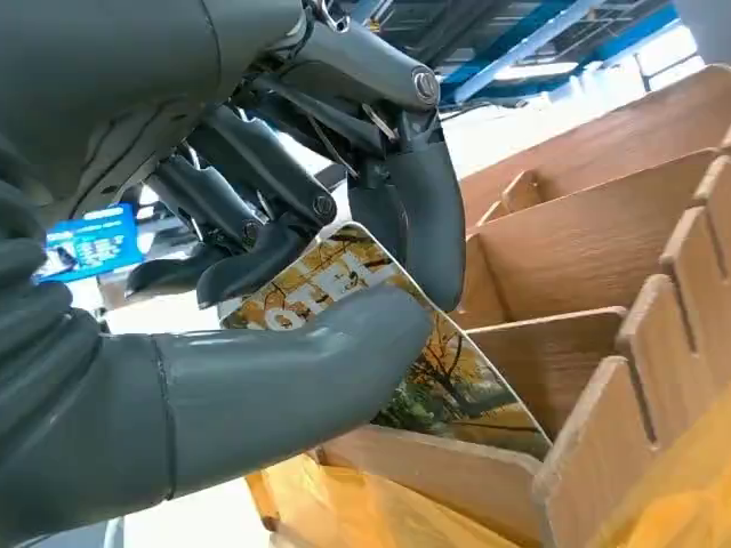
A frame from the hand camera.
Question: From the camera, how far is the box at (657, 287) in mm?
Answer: I'd say 101 mm.

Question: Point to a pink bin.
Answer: This image doesn't seem to have a pink bin in it.

